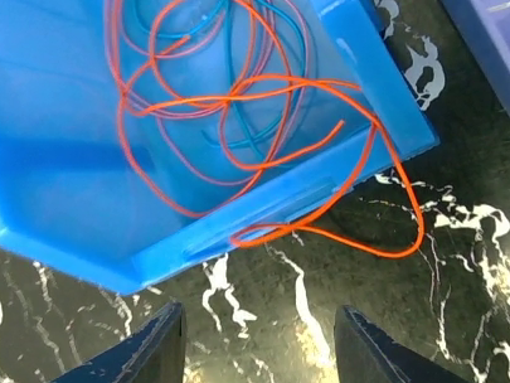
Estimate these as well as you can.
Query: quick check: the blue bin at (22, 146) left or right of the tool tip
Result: left
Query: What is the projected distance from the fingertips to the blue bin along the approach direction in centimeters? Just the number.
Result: 7.9
